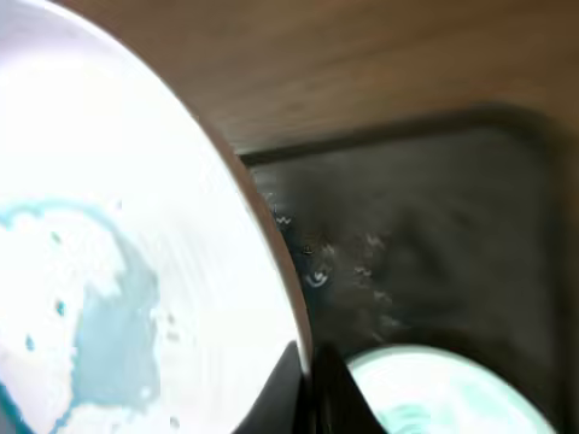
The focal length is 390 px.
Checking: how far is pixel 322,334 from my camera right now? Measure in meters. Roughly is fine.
0.33m.
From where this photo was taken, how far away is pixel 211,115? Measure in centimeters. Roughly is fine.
40cm.
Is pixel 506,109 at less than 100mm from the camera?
Nope
